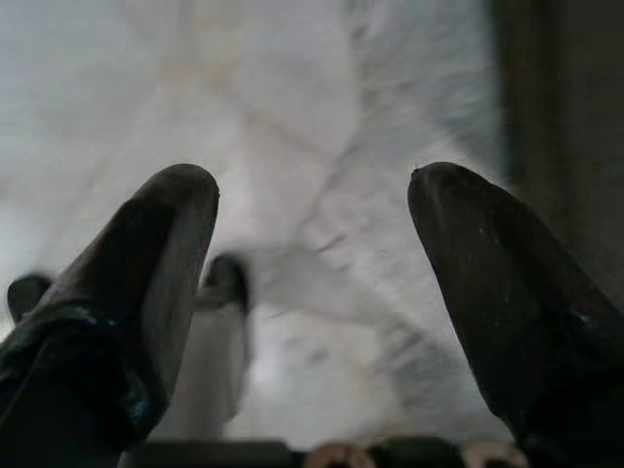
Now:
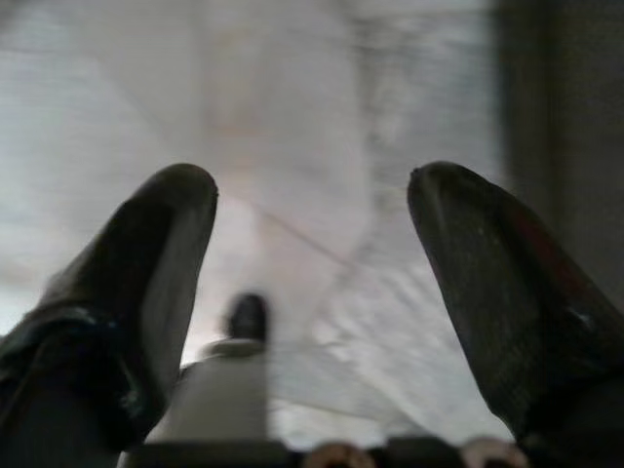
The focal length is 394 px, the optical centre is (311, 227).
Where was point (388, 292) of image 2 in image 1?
[381, 193]
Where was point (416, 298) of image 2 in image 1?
hidden
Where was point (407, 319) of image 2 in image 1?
[401, 220]
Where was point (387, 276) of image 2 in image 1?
[379, 175]
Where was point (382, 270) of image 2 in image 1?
[374, 169]
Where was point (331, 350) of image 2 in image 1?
[324, 255]
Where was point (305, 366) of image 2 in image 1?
[299, 271]
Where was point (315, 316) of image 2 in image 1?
[307, 218]
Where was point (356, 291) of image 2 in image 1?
[347, 191]
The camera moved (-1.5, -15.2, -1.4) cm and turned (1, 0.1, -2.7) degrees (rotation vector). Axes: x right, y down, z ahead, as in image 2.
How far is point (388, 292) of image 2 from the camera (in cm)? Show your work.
Same point in image 1: (381, 193)
Lens distortion: small
Without the rotation = (381, 193) rotated by (-1, -0.1, 2.7) degrees = (382, 203)
Shift in y = 203 - 292 = -89 px
Pixels from centre = 203 - 227 = -24 px
Depth = (focal length * move down - pixels from centre * move ahead) / shift = (394 * (-15.2) - (-24) * (-1.4)) / (-89) = (-5988.8 - 33.6) / (-89) = -6022.4 / (-89) = 67.7 cm
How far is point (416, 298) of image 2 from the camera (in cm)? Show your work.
Same point in image 1: hidden, so can't triangulate
Depth by eye: about 67.3 cm
